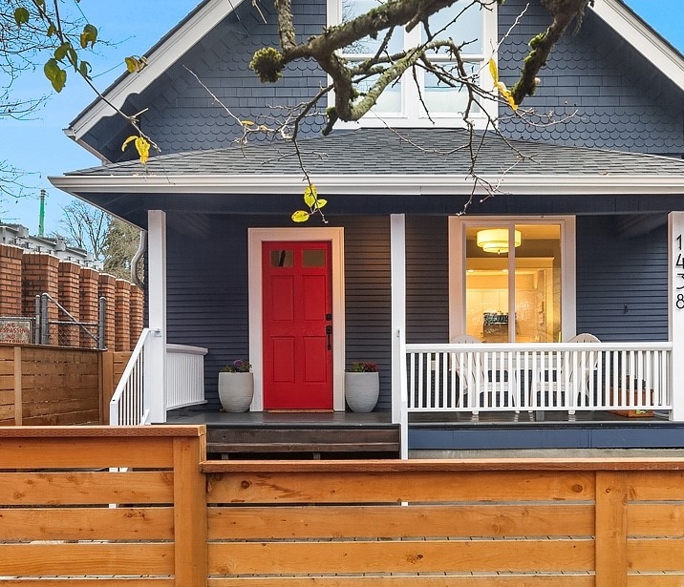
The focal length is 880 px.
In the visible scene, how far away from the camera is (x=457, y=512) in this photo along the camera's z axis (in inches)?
149

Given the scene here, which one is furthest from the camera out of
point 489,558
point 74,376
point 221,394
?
point 74,376

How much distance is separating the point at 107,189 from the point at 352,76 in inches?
218

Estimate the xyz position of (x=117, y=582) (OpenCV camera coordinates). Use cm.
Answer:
(-93, 121, 393)

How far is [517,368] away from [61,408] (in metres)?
6.66

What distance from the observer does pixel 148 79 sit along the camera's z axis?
10709mm

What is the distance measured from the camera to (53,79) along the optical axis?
161 inches

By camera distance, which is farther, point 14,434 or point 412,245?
point 412,245

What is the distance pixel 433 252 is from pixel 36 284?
7393mm

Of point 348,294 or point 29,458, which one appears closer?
point 29,458

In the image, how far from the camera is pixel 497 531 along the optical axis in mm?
3788

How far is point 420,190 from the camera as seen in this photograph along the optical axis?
8.97m

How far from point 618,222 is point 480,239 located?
1.83 meters

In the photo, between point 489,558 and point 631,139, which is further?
point 631,139

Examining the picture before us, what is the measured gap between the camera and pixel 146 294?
32.5ft

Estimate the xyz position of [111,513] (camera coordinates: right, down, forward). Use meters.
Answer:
(-0.96, 0.92, 3.94)

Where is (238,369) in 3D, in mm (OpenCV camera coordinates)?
(-1171, 867, 10489)

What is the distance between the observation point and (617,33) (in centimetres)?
1035

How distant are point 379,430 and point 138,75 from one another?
16.5ft

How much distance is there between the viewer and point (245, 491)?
390 centimetres

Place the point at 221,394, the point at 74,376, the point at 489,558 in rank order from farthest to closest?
the point at 74,376 > the point at 221,394 > the point at 489,558

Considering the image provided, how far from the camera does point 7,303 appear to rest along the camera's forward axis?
546 inches

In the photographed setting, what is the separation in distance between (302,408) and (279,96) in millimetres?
3939
